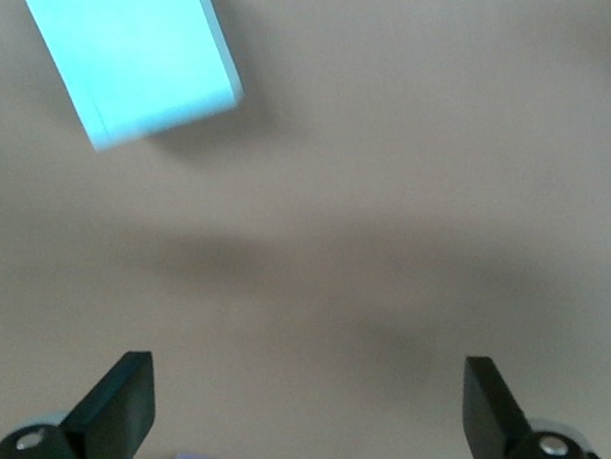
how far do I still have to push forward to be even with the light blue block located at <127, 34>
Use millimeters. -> 38
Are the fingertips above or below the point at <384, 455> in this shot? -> above
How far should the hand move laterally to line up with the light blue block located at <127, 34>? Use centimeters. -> left by 6.9
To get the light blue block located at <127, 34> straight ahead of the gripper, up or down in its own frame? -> up
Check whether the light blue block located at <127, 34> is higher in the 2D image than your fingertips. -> yes
